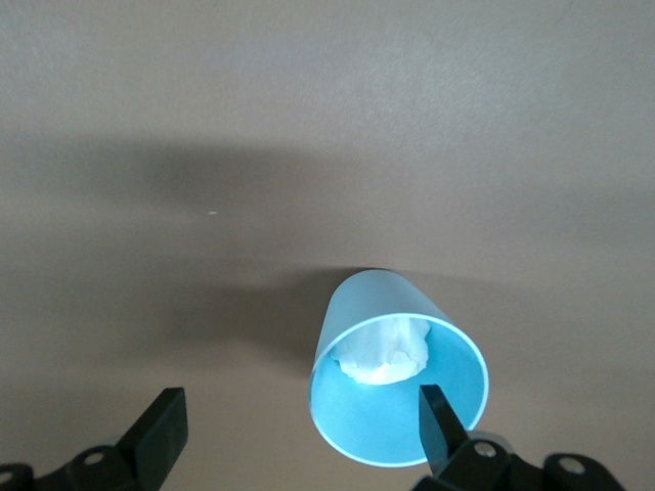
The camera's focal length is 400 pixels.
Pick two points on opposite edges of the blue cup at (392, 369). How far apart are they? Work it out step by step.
Actual size ~ 7.4 cm
Edges: (325, 439), (445, 316)
Size in the image = sqrt((445 - 325)**2 + (439 - 316)**2) = 172 px
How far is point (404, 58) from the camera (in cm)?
20.3
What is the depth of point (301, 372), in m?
0.254
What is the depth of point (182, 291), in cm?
23.7
